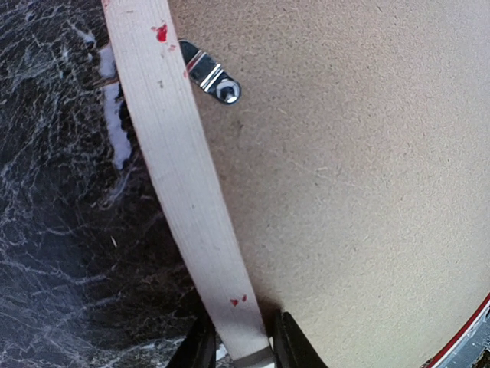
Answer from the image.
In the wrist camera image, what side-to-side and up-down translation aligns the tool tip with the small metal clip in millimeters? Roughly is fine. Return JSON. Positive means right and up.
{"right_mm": -11, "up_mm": 87}
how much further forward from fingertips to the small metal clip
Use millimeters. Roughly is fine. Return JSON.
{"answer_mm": 10}
